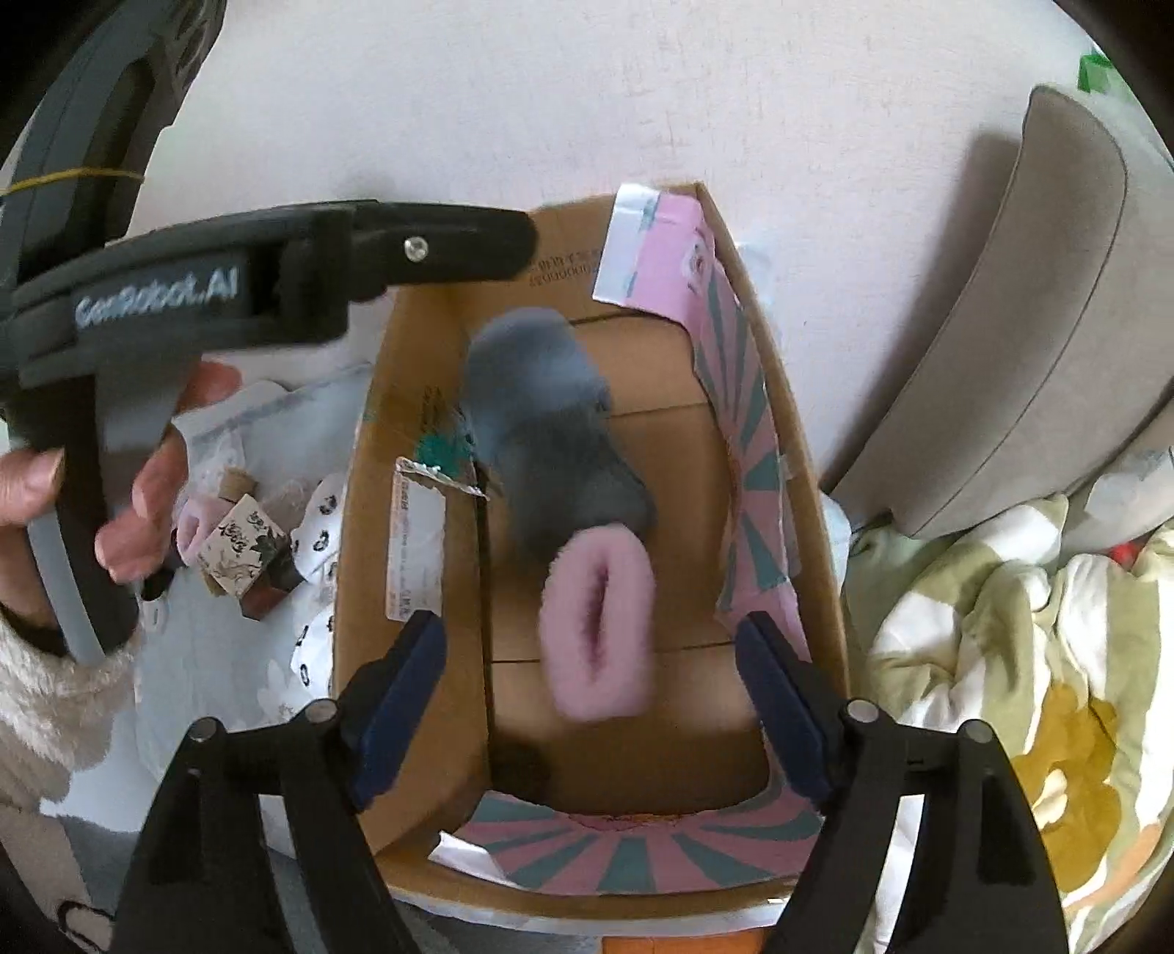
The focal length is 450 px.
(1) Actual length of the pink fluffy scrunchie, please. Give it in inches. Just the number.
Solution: 3.0
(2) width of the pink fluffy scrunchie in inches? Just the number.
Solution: 1.7
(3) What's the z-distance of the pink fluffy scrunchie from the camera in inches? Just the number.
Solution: 6.8
